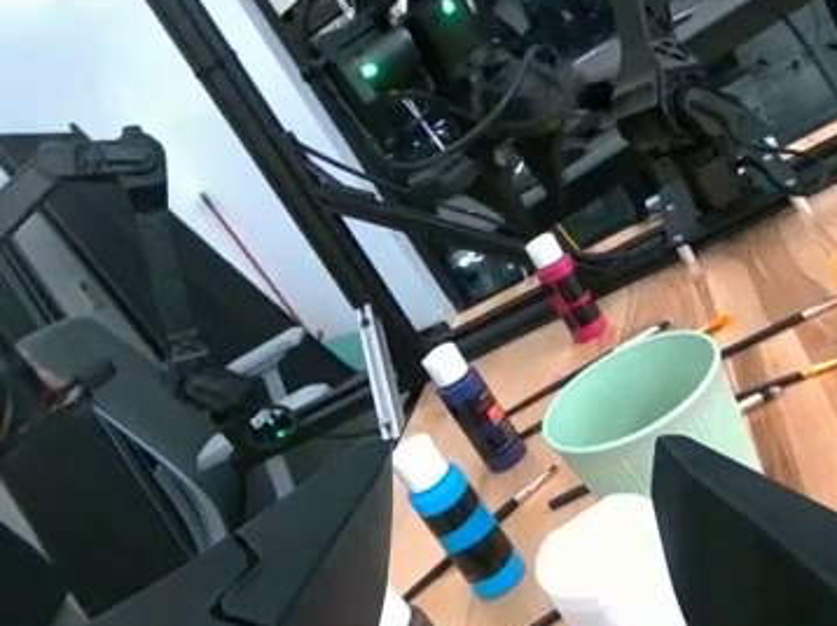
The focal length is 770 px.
The lateral move that lines the hand up with the pink bottle located at <630, 613> is two centimetres right.
Judging by the wrist camera, the tool tip reaches alignment with the pink bottle located at <630, 613> by moving down.
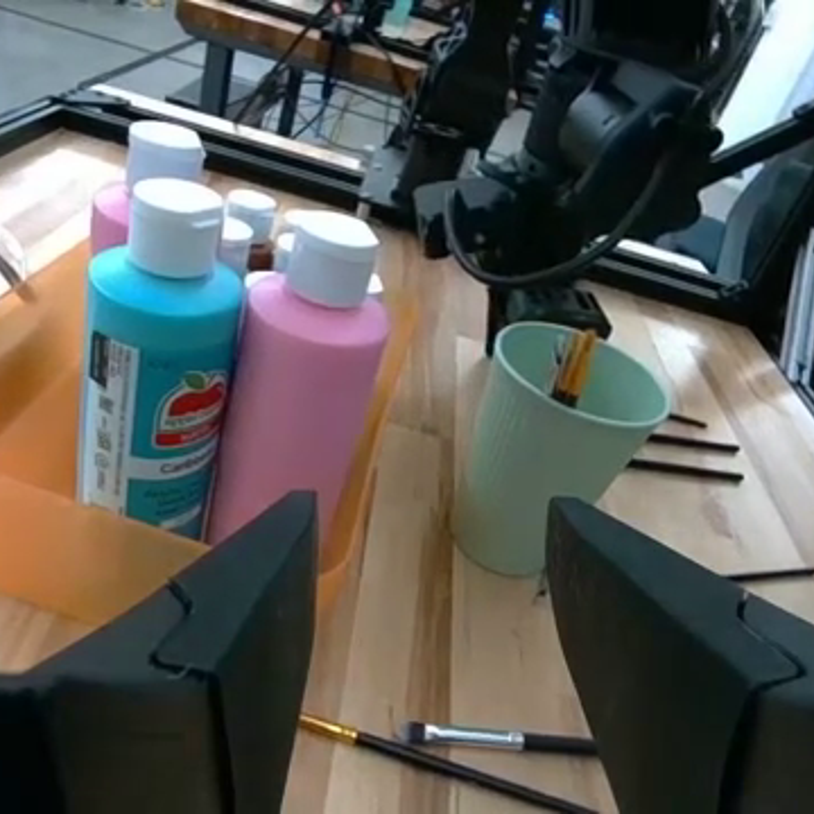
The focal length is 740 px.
The lateral move that lines the hand up with the pink bottle located at <308, 371> is three centimetres left.
